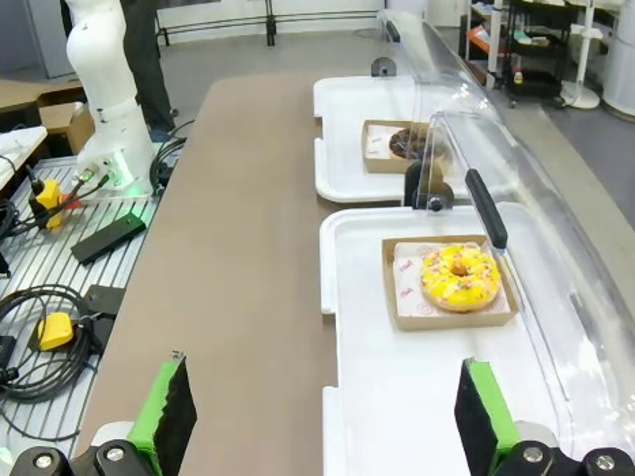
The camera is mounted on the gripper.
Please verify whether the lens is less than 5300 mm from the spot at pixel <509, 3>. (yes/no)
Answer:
Yes.
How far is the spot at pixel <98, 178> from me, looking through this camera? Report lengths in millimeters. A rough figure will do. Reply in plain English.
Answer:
It's roughly 996 mm from the lens.
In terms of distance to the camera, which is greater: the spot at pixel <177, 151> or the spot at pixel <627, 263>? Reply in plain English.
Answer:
The spot at pixel <627, 263> is deeper.
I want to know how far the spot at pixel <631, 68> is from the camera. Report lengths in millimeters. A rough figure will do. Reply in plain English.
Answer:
About 2597 mm from the camera.
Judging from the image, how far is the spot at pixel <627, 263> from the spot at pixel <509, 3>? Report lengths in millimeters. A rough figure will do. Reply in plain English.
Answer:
Close to 1922 mm.
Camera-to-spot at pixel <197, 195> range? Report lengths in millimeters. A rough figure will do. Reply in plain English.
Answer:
It's about 766 mm away.
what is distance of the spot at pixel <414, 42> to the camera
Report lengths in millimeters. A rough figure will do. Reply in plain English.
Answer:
708 mm from the camera.
